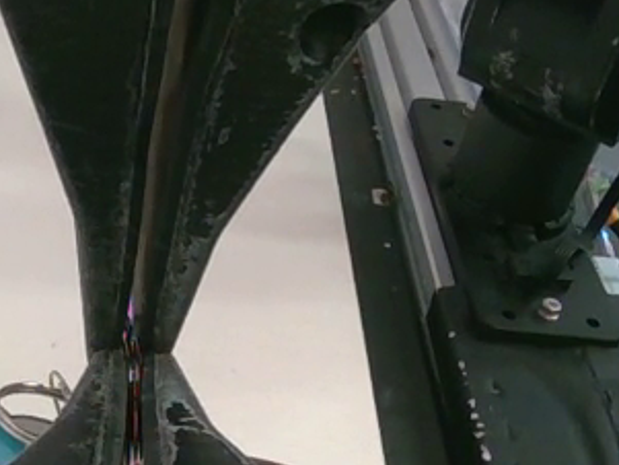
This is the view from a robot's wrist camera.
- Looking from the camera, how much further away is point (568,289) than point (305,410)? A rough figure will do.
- 3 inches
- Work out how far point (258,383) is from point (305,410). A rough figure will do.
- 1 inch
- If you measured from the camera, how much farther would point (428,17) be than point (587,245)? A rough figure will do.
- 9 inches
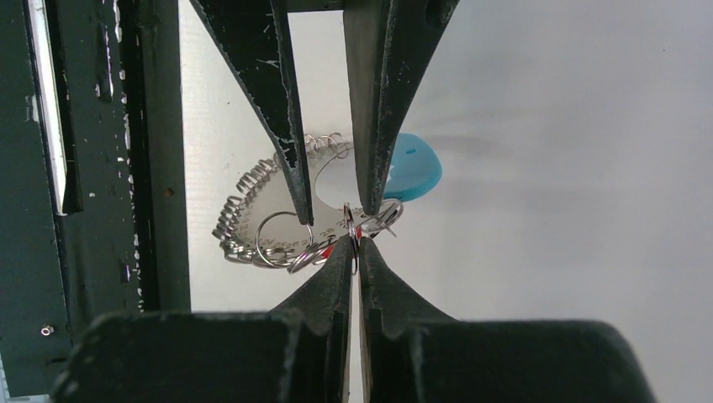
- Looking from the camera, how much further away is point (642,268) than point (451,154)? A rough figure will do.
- 2 inches
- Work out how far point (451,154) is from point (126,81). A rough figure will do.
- 11 inches
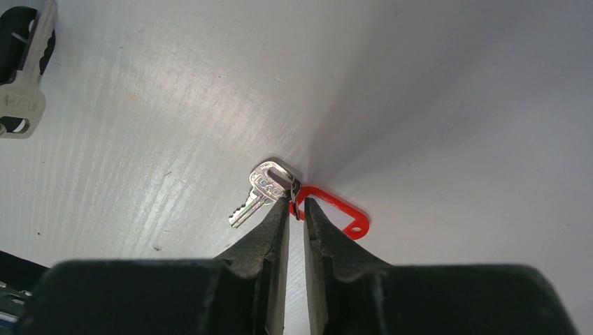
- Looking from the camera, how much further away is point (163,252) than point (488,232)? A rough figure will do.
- 1 inch
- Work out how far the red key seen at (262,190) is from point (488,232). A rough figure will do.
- 5 inches
